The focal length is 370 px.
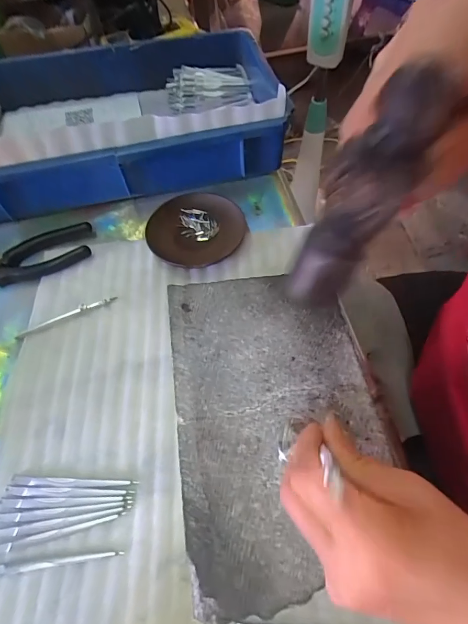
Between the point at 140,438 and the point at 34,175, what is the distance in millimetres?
316

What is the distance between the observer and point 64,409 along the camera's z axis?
1.121 ft

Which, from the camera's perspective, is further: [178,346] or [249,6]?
[249,6]

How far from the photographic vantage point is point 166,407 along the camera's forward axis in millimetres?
339

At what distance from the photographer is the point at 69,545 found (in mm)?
289

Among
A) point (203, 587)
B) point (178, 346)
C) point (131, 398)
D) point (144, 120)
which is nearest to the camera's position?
point (203, 587)

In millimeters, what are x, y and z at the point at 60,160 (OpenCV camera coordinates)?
(-193, -169, 409)

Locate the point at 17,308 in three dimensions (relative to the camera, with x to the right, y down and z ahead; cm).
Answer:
(-23.9, -0.4, 40.5)

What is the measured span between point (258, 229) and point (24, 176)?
0.897ft

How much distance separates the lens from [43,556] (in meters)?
0.287

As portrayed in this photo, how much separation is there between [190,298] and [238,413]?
113mm

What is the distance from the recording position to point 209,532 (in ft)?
0.794

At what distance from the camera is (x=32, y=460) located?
322mm

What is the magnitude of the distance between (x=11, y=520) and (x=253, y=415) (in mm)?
216

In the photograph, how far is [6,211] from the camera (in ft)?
1.474

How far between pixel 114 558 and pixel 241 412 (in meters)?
0.149

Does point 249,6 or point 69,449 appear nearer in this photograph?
point 69,449

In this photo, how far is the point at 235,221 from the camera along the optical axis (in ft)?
1.475

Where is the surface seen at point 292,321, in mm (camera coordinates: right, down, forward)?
(51, 8, 319)

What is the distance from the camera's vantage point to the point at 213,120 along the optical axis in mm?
419

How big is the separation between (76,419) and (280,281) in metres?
0.227

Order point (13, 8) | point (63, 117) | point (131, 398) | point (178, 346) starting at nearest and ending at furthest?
point (178, 346) → point (131, 398) → point (63, 117) → point (13, 8)

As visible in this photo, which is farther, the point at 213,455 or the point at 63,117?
the point at 63,117
